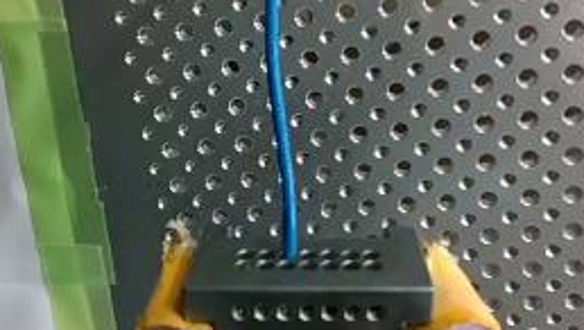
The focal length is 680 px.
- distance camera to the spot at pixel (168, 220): 37.4 cm
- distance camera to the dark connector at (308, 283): 10.9 cm
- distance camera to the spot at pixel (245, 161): 35.5 cm
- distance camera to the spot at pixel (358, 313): 10.9 cm
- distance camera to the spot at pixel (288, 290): 10.8 cm
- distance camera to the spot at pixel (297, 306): 10.8 cm
